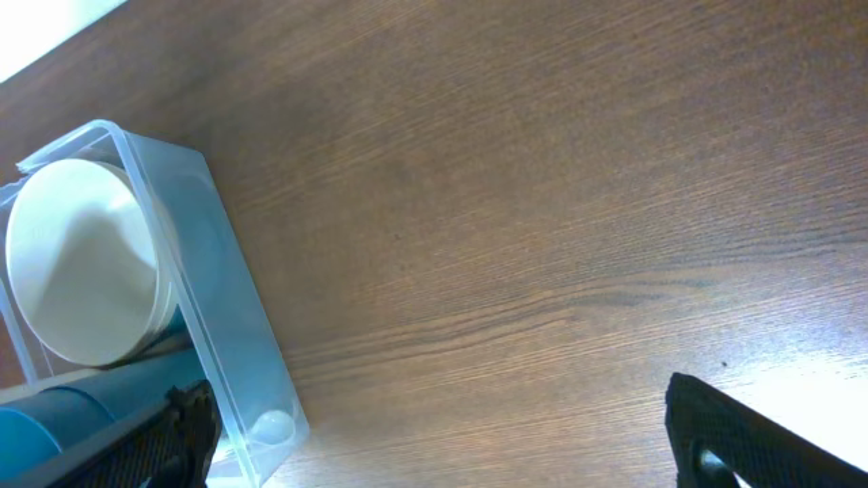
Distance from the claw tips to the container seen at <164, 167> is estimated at 355 mm.
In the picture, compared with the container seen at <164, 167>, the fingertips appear lower.
